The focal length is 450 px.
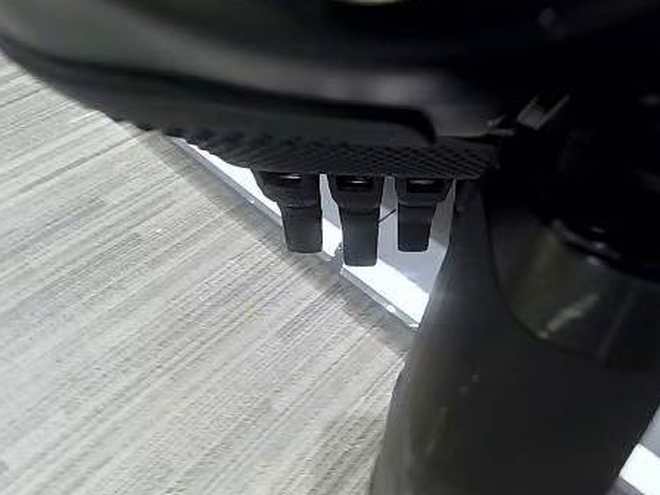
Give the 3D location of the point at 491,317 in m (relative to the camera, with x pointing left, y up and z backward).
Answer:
(-0.022, -0.010, -0.058)

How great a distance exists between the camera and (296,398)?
55.2 cm

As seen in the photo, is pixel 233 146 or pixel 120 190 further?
pixel 120 190

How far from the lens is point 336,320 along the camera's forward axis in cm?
60.7

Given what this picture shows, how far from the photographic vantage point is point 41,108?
967 mm

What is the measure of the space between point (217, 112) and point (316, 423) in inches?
20.41

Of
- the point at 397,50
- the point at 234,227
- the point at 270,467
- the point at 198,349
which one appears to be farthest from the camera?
the point at 234,227

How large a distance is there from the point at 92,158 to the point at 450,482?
36.21 inches

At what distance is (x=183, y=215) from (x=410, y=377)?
0.724m

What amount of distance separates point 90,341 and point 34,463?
0.148m

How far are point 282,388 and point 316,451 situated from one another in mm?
88

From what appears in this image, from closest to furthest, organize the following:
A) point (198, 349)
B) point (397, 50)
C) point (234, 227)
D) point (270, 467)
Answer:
point (397, 50), point (270, 467), point (198, 349), point (234, 227)

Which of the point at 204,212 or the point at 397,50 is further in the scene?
the point at 204,212

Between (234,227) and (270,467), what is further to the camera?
(234,227)

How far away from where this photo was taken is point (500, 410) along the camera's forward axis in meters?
0.059

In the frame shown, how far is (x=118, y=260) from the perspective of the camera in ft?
2.352

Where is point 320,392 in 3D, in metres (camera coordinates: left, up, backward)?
(0.011, -0.178, -0.552)

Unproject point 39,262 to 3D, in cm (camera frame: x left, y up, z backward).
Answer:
(41.5, -2.4, -73.3)

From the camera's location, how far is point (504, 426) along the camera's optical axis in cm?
6.0

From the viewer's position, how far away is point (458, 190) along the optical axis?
103 millimetres

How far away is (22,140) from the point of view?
91.4cm

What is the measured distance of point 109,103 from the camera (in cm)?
6.7

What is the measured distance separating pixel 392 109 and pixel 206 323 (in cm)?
60.8
